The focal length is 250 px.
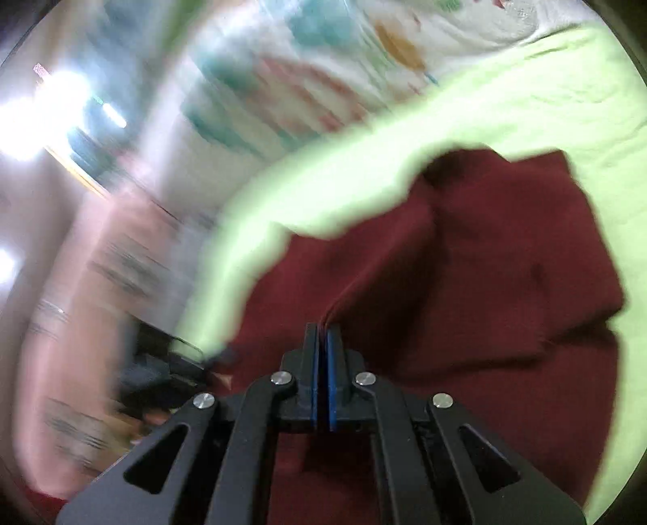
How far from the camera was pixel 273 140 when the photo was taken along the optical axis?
1.639 feet

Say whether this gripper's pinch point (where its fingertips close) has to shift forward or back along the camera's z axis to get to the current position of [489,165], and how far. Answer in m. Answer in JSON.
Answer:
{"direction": "forward", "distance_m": 0.048}

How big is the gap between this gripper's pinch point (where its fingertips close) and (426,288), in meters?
0.080

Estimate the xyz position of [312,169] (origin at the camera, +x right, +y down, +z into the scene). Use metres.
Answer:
(-0.017, -0.201, 0.483)

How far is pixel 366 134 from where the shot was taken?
41.2 centimetres

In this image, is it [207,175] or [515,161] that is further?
[207,175]

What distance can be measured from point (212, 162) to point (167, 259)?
1.431 ft

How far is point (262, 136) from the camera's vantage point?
494mm

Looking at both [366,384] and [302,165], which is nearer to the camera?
[366,384]

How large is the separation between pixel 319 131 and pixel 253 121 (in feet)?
0.486

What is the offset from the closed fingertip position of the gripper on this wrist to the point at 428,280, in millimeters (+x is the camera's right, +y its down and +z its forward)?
(73, -28, 31)

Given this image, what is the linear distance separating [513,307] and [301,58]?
0.496 metres

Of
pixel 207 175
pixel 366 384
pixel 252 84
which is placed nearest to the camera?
pixel 366 384

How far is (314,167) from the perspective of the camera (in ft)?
1.582

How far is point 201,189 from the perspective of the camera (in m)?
0.660

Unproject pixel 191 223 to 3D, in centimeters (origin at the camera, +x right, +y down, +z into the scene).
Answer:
(-47.1, -16.2, 80.7)

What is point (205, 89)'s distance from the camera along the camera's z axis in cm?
40.1

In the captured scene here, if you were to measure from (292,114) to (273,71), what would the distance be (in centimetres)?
10.5

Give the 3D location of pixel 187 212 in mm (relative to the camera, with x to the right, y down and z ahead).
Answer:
(-466, -194, 764)

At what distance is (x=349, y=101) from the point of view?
0.395 m

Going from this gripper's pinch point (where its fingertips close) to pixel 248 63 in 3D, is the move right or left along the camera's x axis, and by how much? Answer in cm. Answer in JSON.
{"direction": "left", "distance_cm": 14.4}

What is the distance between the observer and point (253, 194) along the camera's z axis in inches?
25.48

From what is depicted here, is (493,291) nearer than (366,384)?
No

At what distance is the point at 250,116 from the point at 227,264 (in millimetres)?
357

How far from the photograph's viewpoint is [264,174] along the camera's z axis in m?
0.585

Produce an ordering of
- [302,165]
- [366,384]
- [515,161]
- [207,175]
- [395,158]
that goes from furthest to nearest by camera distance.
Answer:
[207,175] → [302,165] → [395,158] → [515,161] → [366,384]

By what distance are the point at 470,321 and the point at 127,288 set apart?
88.5 centimetres
